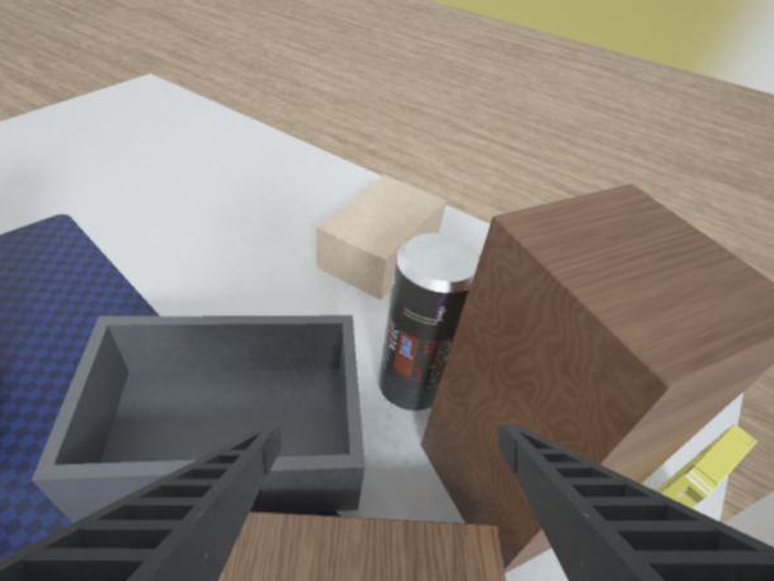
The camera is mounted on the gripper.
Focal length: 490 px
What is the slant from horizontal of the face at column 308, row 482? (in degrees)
around 90°
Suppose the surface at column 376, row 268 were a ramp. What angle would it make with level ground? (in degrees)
around 90°
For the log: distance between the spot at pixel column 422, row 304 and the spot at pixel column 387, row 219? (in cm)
around 19 cm
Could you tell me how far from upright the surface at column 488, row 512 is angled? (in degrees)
around 0°
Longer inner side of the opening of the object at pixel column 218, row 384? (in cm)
around 16 cm
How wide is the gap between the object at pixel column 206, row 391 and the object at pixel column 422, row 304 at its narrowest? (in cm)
around 2 cm
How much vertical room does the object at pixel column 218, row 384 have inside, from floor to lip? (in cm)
around 5 cm
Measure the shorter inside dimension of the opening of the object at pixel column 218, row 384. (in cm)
around 10 cm
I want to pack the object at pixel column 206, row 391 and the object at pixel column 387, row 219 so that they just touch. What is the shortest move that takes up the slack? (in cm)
around 8 cm
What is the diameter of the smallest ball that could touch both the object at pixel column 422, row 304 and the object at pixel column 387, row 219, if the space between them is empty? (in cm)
around 7 cm
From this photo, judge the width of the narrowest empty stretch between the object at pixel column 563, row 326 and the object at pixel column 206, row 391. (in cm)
around 5 cm
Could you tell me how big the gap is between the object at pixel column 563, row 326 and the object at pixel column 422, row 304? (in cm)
around 2 cm
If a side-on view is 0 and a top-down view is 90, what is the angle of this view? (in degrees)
around 44°
